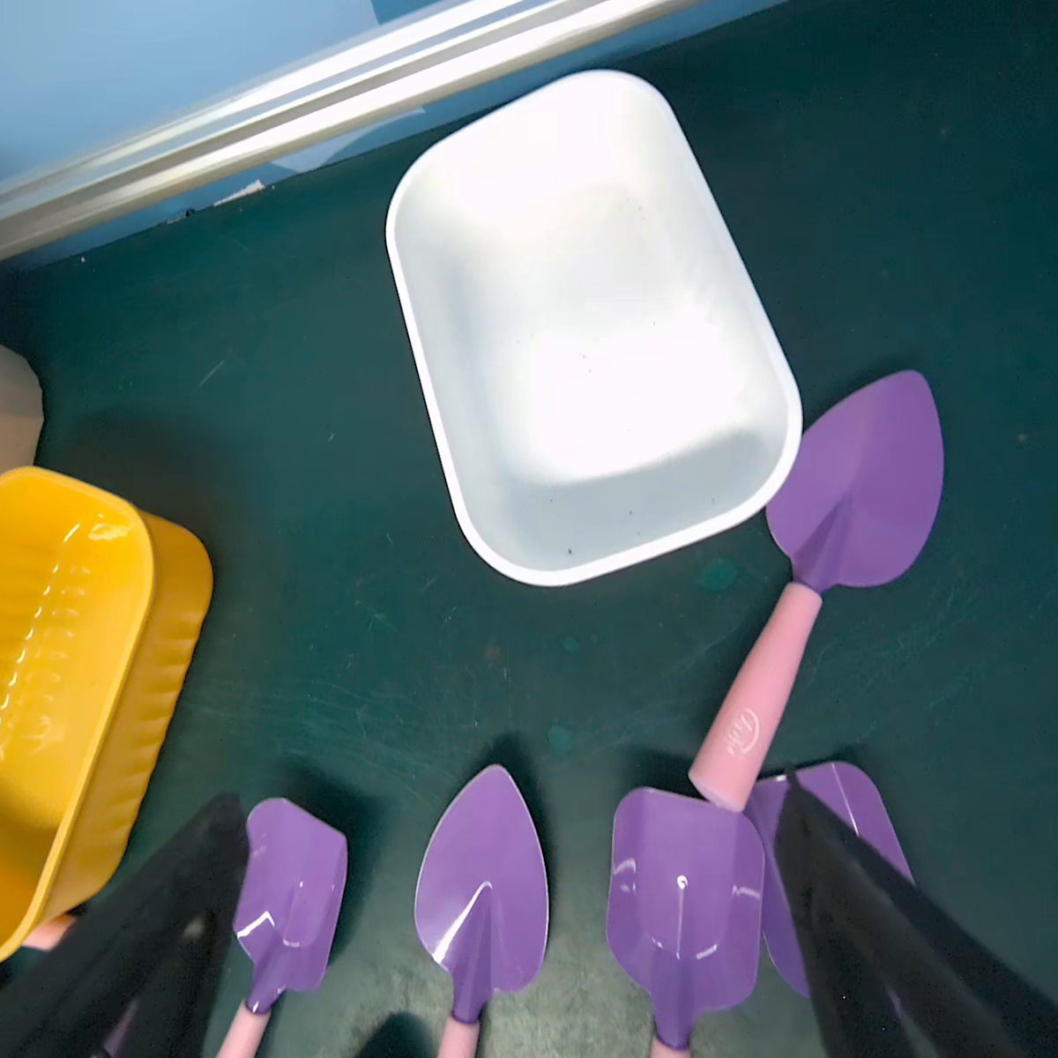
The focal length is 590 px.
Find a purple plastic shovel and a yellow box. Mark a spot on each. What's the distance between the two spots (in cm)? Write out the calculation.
Purple plastic shovel: pixel (850, 516), depth ≈ 29.6 cm
Yellow box: pixel (21, 729), depth ≈ 41.0 cm
Offset across the image ≈ 52.4 cm
Depth offset = 41.0 - 29.6 = 11.4 cm
Distance = √(offset across the image² + depth offset²) = √(52.4² + 11.4²) = 53.6 cm
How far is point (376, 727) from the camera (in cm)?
34.6
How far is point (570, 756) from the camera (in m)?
0.32
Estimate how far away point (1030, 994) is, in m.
0.06
